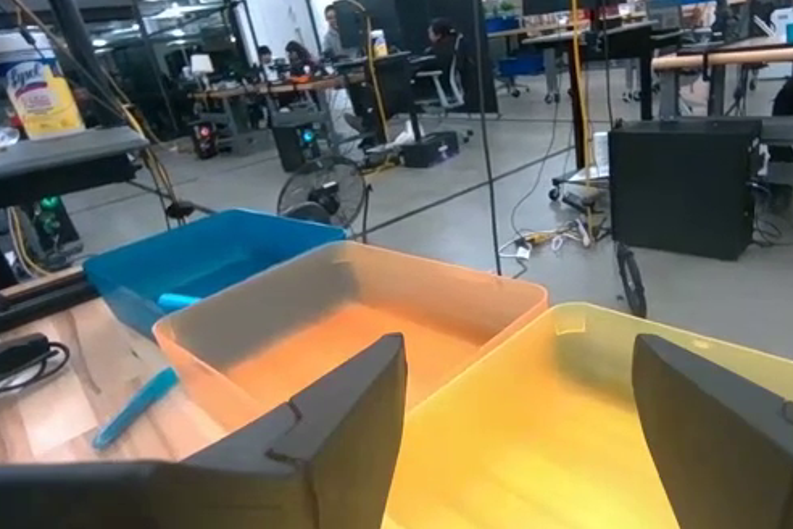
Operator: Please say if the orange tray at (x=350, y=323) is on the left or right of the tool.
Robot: Going by the photo, left.
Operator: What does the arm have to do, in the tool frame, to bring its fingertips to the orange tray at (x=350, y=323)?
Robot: Move the gripper 12.6 cm left, 16.5 cm down and 34.5 cm forward.
